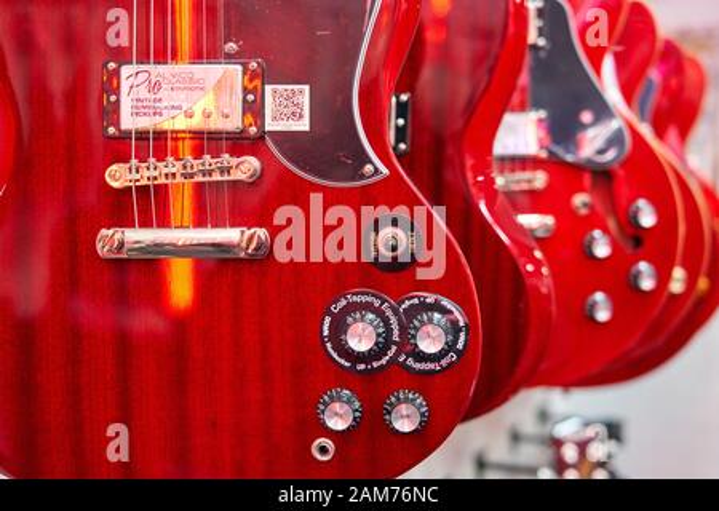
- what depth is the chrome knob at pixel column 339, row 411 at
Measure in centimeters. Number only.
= 88.1
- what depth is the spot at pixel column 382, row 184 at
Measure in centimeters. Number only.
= 87.9
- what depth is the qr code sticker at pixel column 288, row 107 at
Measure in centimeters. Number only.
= 89.3
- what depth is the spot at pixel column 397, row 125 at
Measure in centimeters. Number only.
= 100.2
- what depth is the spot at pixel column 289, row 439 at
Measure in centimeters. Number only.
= 88.9
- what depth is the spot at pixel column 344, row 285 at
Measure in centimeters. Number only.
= 88.4
